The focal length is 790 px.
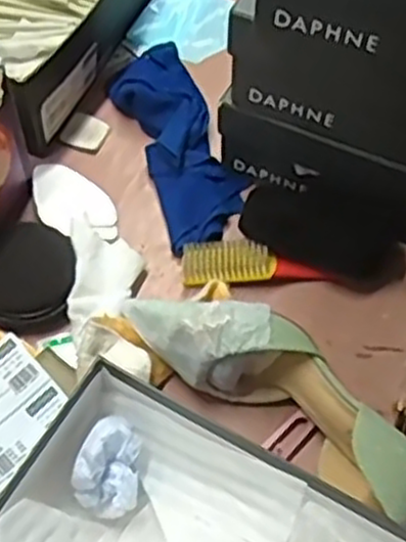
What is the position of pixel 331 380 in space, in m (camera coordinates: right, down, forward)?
(0.095, 0.081, 0.586)

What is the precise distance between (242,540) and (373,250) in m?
0.29

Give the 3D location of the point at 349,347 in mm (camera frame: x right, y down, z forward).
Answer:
(122, 64, 666)

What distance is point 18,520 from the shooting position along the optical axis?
1.646ft

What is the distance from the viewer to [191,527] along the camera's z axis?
1.741 feet

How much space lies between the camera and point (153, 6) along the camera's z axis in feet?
2.82

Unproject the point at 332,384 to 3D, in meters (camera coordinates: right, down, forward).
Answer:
(0.096, 0.084, 0.586)

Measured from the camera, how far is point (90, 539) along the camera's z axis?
21.73 inches

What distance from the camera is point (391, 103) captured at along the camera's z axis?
1.931ft

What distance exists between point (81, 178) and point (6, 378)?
8.32 inches

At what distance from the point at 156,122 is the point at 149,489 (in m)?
0.36

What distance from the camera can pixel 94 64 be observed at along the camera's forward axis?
77.9 centimetres

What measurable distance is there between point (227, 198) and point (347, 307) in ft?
0.49

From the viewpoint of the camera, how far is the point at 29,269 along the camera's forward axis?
0.66m

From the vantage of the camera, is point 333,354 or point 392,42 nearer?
point 392,42

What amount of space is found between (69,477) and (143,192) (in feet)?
0.95

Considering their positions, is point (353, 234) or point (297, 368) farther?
point (353, 234)

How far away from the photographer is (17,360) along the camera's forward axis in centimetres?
62.3

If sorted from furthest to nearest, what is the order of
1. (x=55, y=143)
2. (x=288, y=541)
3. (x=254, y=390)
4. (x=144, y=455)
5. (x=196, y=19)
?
(x=196, y=19) → (x=55, y=143) → (x=254, y=390) → (x=144, y=455) → (x=288, y=541)

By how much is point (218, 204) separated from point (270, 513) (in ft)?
1.00

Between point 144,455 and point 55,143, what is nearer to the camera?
point 144,455

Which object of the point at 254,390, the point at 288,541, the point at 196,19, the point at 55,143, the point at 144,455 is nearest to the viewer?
the point at 288,541

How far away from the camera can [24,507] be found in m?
0.51
